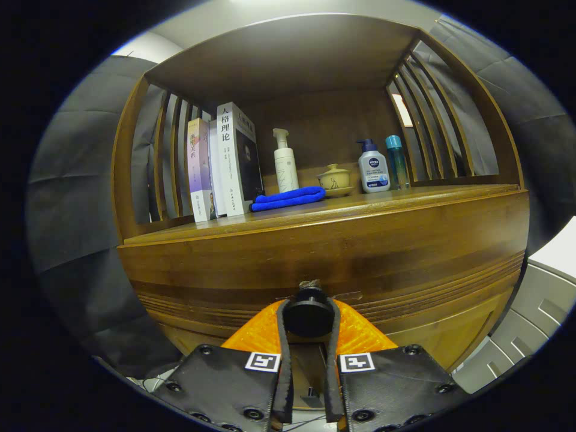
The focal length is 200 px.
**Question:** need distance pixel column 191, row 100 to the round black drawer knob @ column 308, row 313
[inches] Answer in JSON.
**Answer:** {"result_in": 23}

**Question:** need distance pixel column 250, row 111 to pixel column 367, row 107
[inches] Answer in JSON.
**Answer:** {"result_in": 13}

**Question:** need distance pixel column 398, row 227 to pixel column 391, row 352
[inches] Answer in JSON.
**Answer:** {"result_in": 4}

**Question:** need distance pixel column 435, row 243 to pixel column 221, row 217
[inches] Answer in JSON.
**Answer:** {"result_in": 14}

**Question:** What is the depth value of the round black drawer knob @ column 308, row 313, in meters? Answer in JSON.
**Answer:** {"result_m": 0.11}

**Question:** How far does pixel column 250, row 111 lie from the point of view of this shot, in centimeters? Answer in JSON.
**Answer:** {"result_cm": 50}

